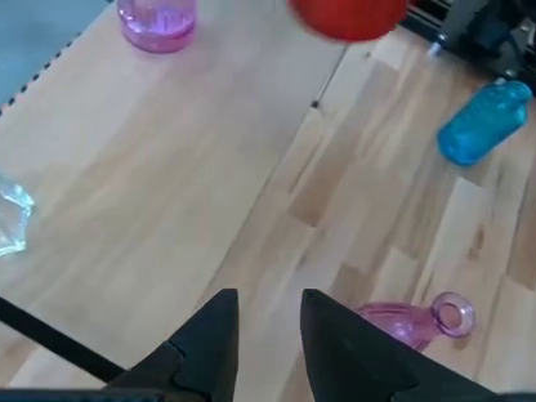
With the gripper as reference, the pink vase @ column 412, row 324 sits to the right.
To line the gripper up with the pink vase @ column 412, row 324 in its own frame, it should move 0.134 metres to the right and 0.131 metres down.
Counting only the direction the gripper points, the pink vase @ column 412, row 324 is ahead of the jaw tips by 0.202 metres.
